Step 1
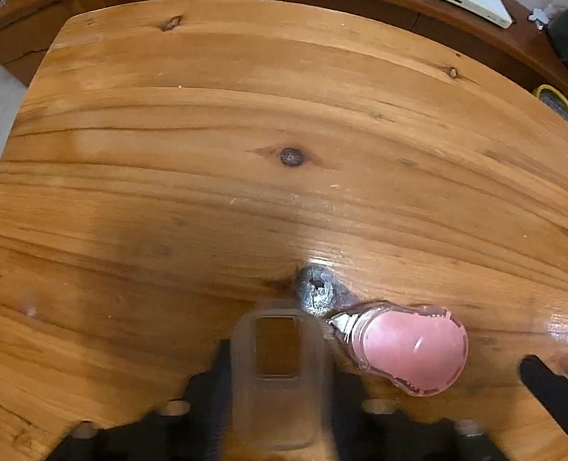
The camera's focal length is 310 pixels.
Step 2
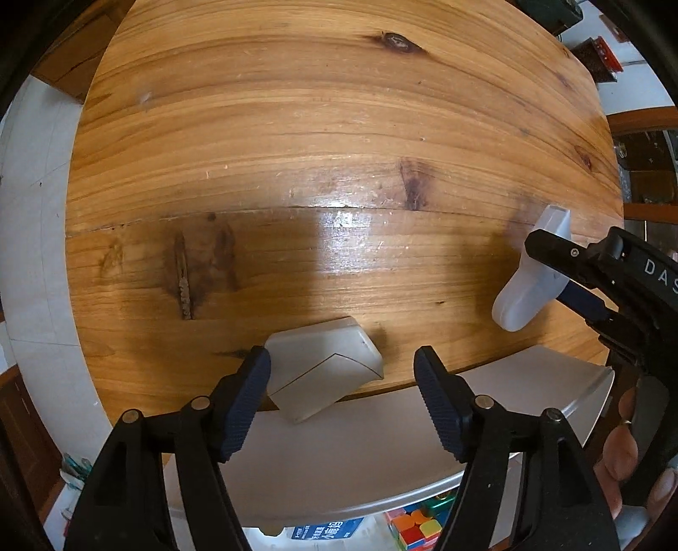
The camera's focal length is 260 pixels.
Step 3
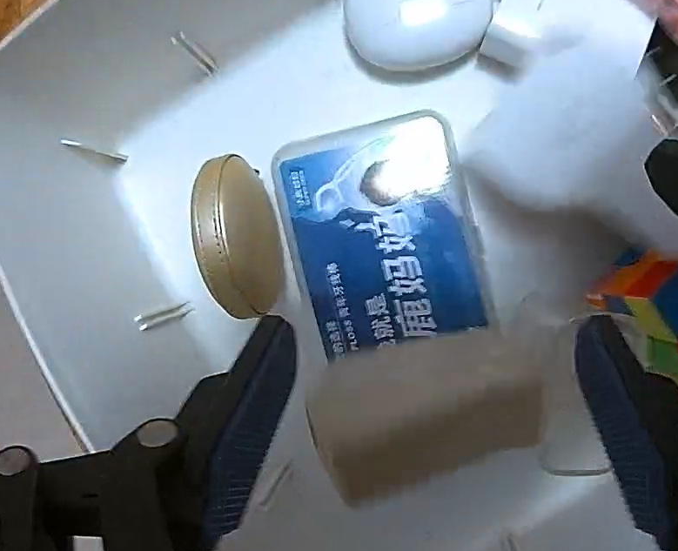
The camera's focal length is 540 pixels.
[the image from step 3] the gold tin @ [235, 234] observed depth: 6 inches.
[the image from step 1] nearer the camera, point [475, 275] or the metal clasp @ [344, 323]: The metal clasp @ [344, 323].
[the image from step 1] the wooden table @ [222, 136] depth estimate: 6 inches.
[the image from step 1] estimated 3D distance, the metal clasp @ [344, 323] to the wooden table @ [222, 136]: 5 inches.
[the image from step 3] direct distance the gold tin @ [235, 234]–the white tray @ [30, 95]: 3 inches.
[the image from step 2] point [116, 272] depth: 4 inches.
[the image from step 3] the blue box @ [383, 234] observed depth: 6 inches.
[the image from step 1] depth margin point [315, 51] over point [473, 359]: 1 inch.
